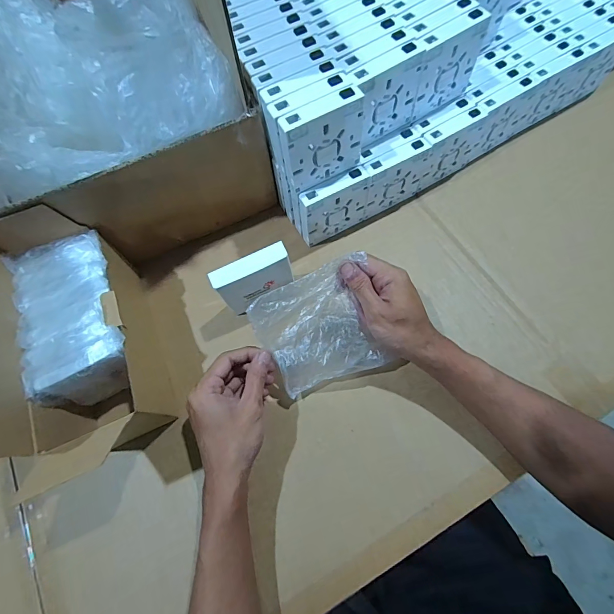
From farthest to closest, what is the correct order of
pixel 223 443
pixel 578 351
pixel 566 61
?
pixel 566 61 > pixel 578 351 > pixel 223 443

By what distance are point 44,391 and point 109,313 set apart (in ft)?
0.297

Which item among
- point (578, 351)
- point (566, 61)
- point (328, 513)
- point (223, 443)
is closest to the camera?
point (223, 443)

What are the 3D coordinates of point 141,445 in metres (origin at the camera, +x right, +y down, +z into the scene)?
(-0.183, 0.154, 0.385)

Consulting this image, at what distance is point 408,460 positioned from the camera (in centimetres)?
36.8

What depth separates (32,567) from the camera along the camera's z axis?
0.349m

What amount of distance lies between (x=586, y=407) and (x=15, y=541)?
616 mm

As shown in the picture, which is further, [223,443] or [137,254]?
[137,254]

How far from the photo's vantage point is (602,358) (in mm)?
397

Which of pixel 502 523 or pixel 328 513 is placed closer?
pixel 328 513

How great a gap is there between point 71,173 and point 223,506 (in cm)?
34.7

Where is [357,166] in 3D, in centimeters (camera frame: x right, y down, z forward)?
(5.9, -16.5, 40.6)

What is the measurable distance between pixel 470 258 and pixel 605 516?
0.293 metres

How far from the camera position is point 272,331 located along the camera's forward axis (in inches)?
14.02

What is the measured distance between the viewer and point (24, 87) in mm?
359

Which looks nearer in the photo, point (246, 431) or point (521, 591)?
point (246, 431)

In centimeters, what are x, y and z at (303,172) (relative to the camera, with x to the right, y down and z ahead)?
(-0.4, -14.6, 37.7)

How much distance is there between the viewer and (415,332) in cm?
33.9

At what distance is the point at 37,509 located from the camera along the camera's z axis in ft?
1.201

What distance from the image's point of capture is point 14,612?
33.6 cm

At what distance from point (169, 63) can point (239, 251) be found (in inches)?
8.51

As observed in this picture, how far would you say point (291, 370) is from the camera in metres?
0.371

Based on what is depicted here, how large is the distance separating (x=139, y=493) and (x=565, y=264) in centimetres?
56.9
